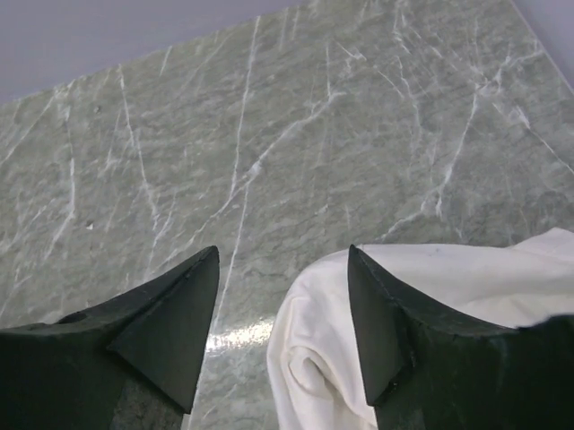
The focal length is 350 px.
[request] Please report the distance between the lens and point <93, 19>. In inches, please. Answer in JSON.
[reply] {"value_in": 20.0}
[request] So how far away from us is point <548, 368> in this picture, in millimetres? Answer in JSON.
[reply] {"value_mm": 37}
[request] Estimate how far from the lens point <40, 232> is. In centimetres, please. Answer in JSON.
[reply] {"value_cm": 47.2}
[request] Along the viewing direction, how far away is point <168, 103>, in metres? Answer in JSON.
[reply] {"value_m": 0.513}
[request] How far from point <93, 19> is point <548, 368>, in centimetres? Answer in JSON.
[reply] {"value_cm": 64.2}
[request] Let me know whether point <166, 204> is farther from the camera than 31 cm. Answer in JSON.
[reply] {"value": true}
